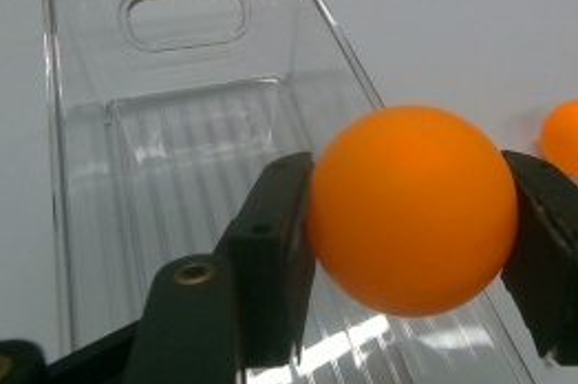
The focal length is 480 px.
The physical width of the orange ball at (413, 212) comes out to 0.033m.
